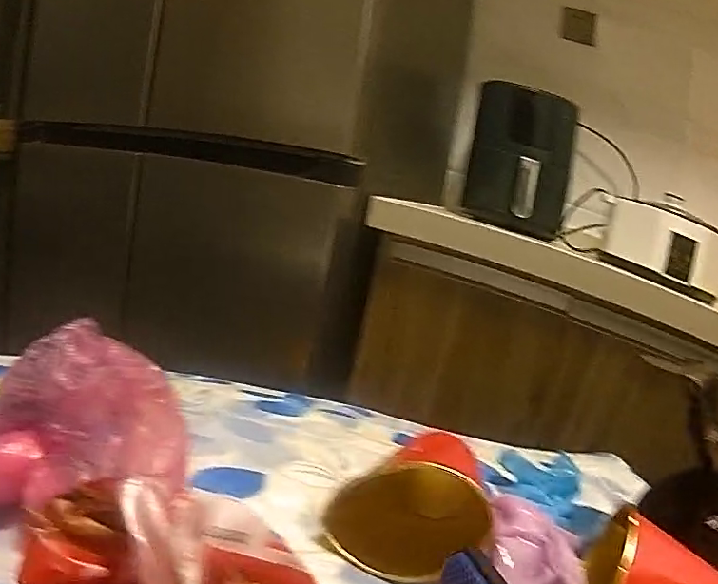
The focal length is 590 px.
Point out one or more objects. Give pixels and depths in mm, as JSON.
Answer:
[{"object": "purple scrap", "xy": [533, 562], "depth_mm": 247}, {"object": "pink bag", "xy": [87, 413], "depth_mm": 218}]

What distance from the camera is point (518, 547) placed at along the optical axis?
9.91 inches

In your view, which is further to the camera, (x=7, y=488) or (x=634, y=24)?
(x=634, y=24)

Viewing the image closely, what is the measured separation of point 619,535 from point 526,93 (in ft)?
3.445

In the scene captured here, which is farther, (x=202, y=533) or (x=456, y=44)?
(x=456, y=44)

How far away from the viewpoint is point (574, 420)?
872 mm

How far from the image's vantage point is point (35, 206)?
3.345 ft

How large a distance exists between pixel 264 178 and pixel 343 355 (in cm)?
32.3

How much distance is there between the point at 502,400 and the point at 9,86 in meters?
1.148

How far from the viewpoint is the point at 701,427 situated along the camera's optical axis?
0.890ft

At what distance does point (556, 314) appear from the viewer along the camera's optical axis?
0.870m

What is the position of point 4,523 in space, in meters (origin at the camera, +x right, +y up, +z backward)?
(-0.152, -0.099, -0.207)

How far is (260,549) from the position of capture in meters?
0.179

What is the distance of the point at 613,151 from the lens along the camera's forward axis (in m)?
1.295

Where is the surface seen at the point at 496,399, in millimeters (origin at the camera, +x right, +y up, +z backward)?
(225, -160, -915)

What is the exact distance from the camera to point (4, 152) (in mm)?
1058

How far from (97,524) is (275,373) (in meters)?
0.741

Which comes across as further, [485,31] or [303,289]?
[485,31]
